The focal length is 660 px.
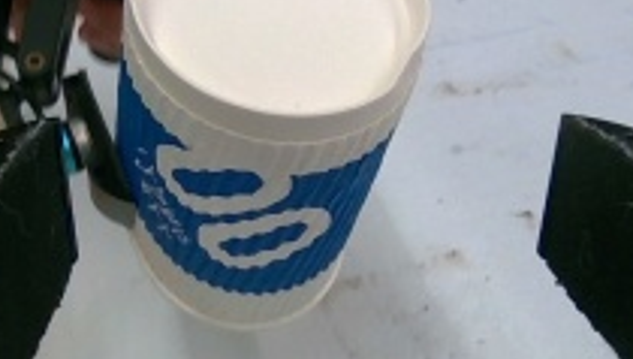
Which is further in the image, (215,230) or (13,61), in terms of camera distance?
(13,61)

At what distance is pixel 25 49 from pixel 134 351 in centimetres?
15.4

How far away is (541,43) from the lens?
0.482 metres

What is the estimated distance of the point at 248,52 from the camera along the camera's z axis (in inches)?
5.23

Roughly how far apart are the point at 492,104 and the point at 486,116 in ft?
0.052

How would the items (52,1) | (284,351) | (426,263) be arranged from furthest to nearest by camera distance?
1. (426,263)
2. (284,351)
3. (52,1)

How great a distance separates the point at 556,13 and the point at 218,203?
44.3 cm

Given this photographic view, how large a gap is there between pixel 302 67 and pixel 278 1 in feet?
0.058

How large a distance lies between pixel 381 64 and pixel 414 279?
189 millimetres

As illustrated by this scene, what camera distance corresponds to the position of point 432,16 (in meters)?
0.514

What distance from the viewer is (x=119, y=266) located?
1.029ft

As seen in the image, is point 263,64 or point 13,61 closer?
point 263,64

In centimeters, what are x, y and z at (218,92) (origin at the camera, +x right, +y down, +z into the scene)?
(-1.9, -1.7, 12.7)

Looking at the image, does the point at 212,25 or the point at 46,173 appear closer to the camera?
the point at 46,173

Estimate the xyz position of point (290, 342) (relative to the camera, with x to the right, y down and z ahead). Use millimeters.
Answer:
(-12, 70, 283)

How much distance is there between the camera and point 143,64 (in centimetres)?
13.0

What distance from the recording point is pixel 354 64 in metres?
0.137

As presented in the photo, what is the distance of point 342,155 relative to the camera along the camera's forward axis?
0.458ft

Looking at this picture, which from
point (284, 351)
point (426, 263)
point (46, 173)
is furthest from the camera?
point (426, 263)

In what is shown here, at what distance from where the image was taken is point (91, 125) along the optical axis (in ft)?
0.538

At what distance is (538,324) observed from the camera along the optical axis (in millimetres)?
294

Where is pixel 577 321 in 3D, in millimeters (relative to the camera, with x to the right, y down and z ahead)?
(113, 62, 296)
